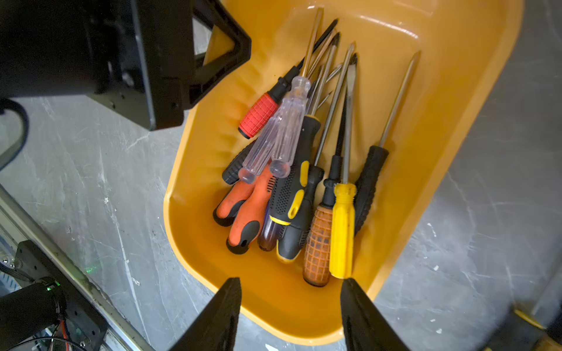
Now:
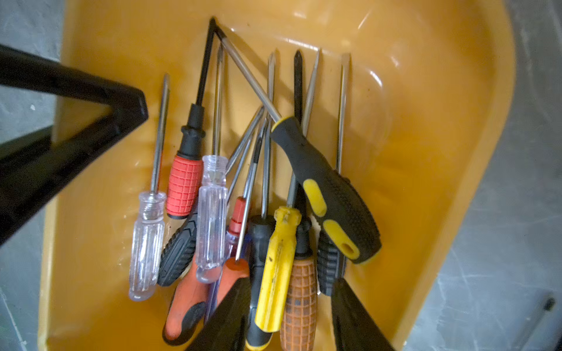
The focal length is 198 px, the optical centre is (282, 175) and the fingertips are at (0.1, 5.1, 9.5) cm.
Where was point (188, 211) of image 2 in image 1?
[254, 135]
